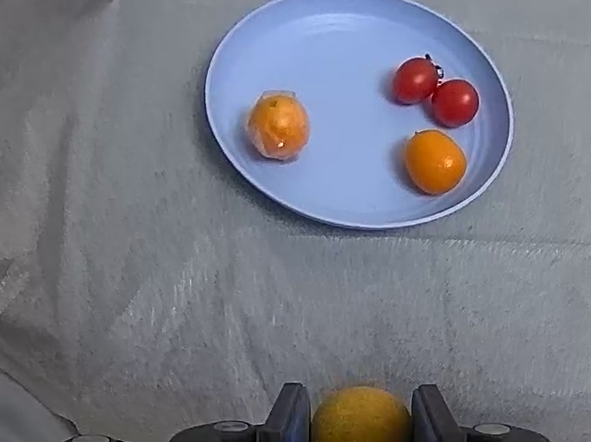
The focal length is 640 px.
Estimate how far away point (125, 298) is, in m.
0.335
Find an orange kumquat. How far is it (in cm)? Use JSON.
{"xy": [435, 162], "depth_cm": 37.2}
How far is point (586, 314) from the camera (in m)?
0.371
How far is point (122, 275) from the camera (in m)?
0.340
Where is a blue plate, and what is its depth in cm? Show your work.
Position in the image: (314, 31)
Edge pixels: (208, 63), (507, 155)
Apparent size = sqrt((507 - 208)^2 + (155 - 63)^2) = 313 px
Real size ≈ 19.6 cm
Distance = focal length * real size / apparent size = 640 * 19.6 / 313 = 40.1 cm
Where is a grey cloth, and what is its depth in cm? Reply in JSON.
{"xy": [469, 289], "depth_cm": 36.8}
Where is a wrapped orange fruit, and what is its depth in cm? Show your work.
Position in the image: (277, 126)
Edge pixels: (277, 92), (277, 160)
Apparent size = 160 - 92 = 68 px
Real size ≈ 3.9 cm
Distance = focal length * real size / apparent size = 640 * 3.9 / 68 = 36.7 cm
